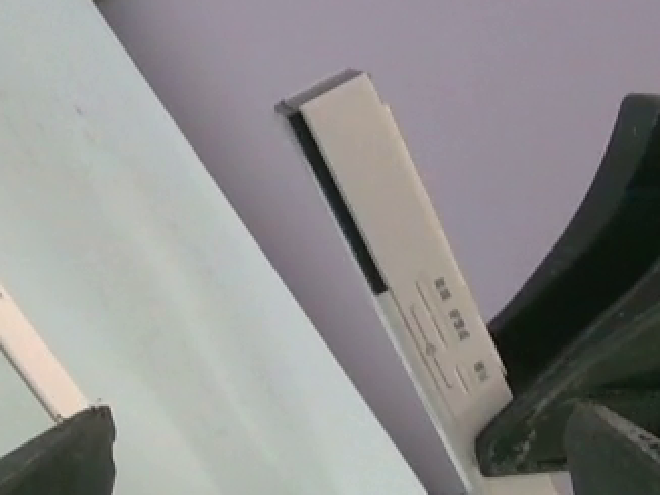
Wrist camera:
What's the z-distance of the spot at 590,481 from the camera in m?
0.130 m.
Can you tell me whether the spot at 237,471 or the spot at 239,170 is closer to the camera?
The spot at 237,471.
nearer the camera? the spot at 570,27 or the spot at 223,106
The spot at 570,27.
What is the distance between the camera and the spot at 249,11 in m?
0.887 m.
The spot at 457,5 is how far from the camera in m?
0.817 m.
How far do you reckon the spot at 249,11 is from the spot at 237,471 in m?
0.540 m.
Find the distance between the spot at 457,5 and the spot at 570,27. Measure in m.
0.116 m.
